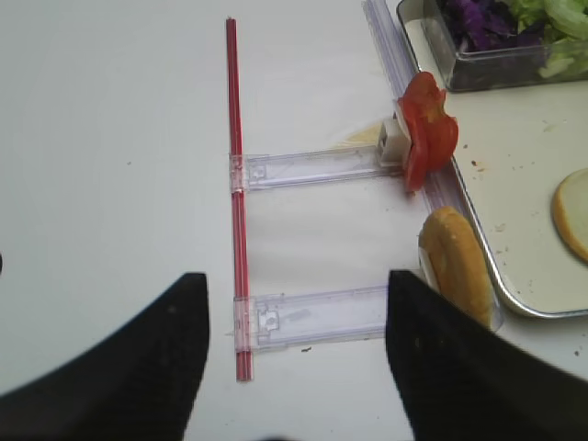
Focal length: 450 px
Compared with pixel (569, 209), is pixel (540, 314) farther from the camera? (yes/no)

No.

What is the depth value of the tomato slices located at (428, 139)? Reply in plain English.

It's roughly 31 cm from the lens.

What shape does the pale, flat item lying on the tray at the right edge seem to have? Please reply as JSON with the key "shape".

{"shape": "round"}

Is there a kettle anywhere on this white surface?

No, there isn't.

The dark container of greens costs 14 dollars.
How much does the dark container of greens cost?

The dark container of greens costs 14 dollars.

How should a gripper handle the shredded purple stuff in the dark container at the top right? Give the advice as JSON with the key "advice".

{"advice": "Pinch a small bunch gently and lift it slowly so that loose shreds don't scatter."}

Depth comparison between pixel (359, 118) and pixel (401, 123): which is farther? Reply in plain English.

I think pixel (359, 118).

